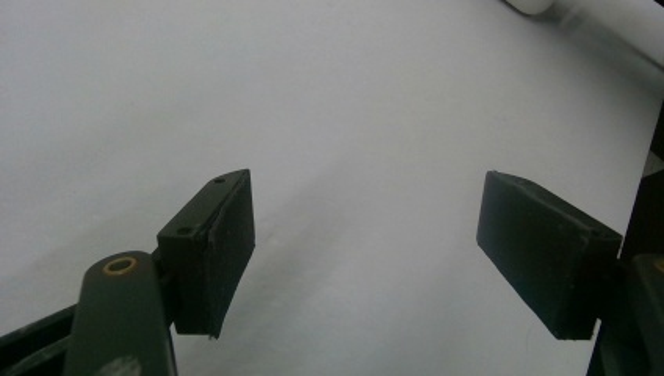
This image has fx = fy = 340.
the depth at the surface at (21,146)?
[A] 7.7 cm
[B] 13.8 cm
[B]

